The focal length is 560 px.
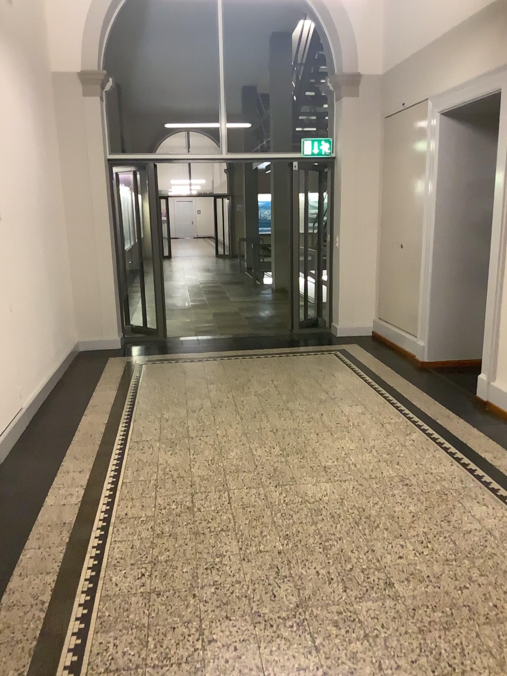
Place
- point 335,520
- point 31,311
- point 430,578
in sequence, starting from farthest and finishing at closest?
point 31,311 > point 335,520 > point 430,578

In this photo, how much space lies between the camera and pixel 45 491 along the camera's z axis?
3.15 m

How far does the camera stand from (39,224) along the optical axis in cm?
474

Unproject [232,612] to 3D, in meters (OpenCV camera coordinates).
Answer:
(-0.08, 1.10, 2.19)

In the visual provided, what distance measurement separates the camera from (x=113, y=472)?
337 centimetres

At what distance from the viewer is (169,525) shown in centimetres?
279

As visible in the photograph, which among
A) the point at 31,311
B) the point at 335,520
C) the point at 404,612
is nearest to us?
the point at 404,612

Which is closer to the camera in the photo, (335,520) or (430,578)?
(430,578)

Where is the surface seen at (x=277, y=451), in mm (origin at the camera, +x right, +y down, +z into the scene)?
(161, 783, 3635)

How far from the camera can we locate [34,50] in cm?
479

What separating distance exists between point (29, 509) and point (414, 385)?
332cm

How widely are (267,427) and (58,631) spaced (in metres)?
2.15

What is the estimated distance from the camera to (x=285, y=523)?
9.20ft

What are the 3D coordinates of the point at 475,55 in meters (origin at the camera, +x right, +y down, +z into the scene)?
(1.74, -2.15, 4.39)

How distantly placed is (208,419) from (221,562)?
1.75 meters

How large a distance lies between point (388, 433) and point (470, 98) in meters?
2.79

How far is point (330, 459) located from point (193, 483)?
2.88ft

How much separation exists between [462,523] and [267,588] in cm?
108

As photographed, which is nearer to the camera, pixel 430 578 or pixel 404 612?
pixel 404 612

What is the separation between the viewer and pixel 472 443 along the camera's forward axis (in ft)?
12.1

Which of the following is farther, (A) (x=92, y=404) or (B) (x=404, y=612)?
(A) (x=92, y=404)

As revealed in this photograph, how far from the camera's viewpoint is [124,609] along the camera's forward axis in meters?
2.21

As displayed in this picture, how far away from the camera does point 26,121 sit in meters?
4.43
